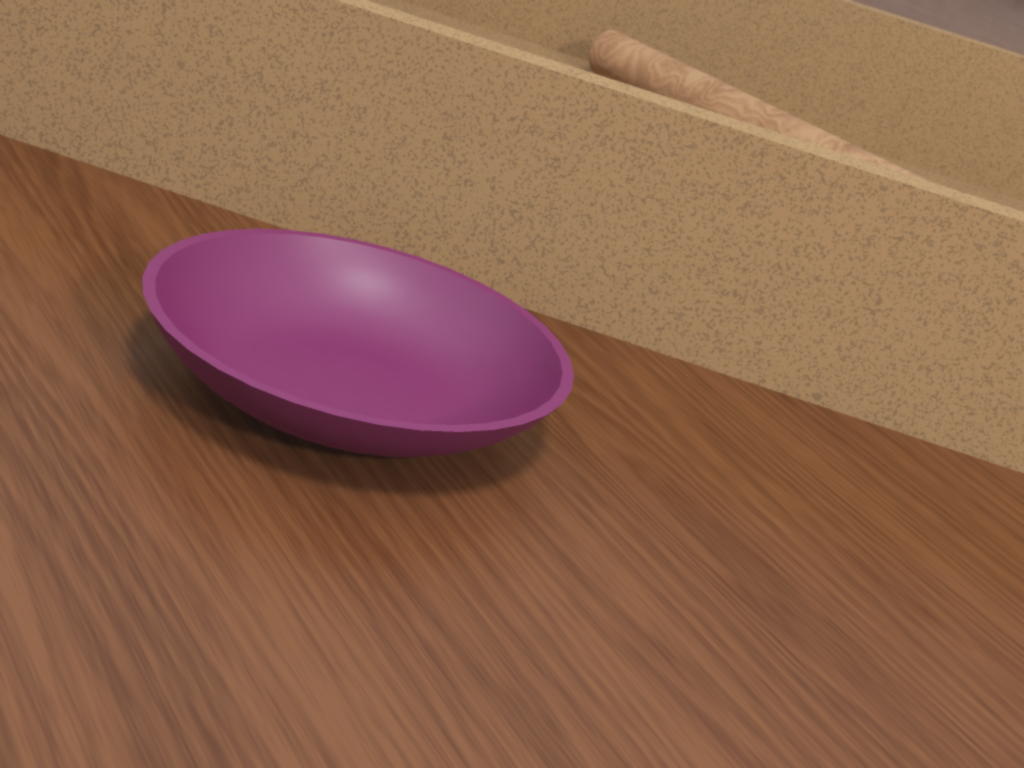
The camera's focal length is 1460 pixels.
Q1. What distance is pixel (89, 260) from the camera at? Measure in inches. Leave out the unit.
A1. 16

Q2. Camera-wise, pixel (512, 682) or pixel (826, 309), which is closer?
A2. pixel (512, 682)

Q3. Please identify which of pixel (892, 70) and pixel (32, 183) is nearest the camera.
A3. pixel (32, 183)

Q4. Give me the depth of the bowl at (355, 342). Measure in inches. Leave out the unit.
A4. 16

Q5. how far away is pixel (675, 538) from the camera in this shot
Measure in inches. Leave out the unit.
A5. 14

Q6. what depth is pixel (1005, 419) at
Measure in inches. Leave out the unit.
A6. 18

